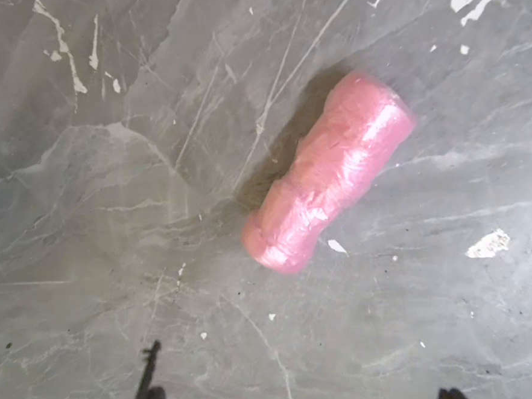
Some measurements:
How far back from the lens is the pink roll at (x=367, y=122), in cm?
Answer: 18.4 cm
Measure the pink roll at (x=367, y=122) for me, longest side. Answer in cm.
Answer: 10.1 cm
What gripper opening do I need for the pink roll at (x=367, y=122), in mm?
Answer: 36 mm
